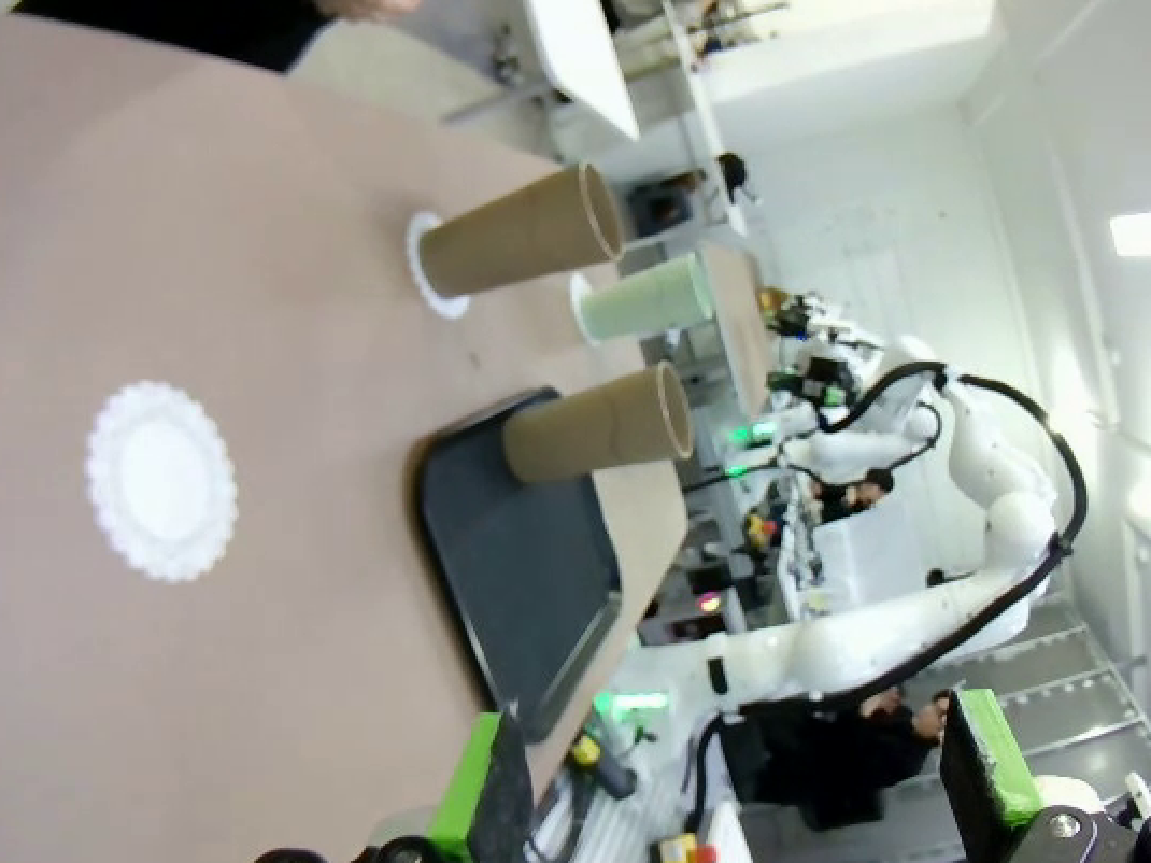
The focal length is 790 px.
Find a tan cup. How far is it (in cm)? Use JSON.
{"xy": [627, 420], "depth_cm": 66.3}
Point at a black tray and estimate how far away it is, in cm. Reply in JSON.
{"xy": [521, 558], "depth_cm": 68.7}
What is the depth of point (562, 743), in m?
0.670
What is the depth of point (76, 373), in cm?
28.6
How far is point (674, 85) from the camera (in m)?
3.745
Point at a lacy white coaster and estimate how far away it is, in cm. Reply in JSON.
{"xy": [158, 472], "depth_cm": 32.8}
